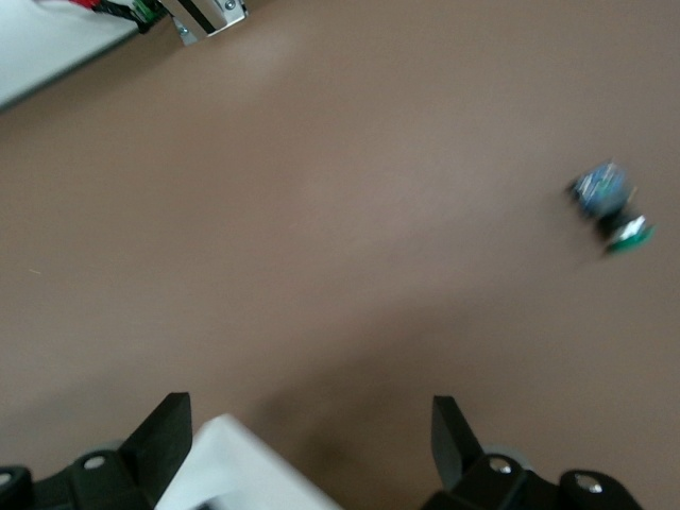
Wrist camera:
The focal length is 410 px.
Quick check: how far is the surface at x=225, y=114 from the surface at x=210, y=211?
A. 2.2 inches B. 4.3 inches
B
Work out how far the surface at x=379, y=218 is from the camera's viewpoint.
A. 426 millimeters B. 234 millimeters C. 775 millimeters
A
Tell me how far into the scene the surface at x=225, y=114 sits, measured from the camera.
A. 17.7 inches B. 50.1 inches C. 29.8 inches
A
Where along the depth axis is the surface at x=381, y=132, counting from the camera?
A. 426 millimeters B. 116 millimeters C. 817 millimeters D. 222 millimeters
A
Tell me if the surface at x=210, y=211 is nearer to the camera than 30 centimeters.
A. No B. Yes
A
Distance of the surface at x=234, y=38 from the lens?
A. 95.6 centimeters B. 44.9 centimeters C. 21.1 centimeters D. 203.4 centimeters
B
